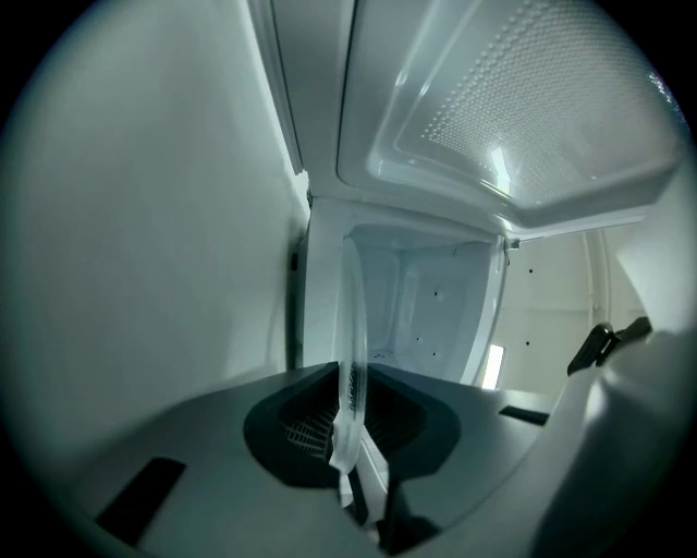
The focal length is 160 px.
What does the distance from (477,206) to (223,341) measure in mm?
180

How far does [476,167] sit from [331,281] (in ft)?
0.435

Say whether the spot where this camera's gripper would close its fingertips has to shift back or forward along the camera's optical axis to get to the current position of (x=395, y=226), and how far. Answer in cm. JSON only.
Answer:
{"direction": "forward", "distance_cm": 3.2}

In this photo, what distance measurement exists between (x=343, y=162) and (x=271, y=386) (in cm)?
12.4

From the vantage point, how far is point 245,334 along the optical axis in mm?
80

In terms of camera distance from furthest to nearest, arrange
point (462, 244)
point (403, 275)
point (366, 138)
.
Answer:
point (403, 275) > point (462, 244) > point (366, 138)

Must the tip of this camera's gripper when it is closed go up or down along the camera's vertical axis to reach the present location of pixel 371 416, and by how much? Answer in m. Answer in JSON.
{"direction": "down", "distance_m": 0.031}

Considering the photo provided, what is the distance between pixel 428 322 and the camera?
308mm

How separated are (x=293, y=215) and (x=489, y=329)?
0.268m

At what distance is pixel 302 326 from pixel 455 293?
221 millimetres

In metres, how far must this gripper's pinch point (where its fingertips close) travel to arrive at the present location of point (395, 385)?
0.042

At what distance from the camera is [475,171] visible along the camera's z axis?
76mm

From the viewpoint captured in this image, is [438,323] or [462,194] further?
[438,323]

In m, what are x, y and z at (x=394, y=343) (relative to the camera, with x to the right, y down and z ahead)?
(0.119, 0.166, 0.406)

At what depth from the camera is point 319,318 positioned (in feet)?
0.460

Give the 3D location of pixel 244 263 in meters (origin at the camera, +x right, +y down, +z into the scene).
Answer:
(-0.053, -0.009, 0.075)

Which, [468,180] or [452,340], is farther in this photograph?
[452,340]

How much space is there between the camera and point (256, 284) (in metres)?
0.091

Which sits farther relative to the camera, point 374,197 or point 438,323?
point 438,323

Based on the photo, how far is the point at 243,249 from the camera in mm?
72

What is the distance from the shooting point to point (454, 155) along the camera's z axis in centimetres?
6.9

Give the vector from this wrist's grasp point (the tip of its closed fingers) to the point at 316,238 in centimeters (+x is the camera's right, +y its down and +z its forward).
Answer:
(-3.5, -8.9, 2.2)

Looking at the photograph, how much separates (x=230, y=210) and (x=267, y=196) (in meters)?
0.039

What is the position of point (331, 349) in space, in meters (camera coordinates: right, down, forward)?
(-0.016, 0.064, 0.145)

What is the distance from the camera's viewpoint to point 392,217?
134 mm

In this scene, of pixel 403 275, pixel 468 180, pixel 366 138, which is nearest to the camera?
pixel 366 138

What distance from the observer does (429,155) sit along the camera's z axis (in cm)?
7.3
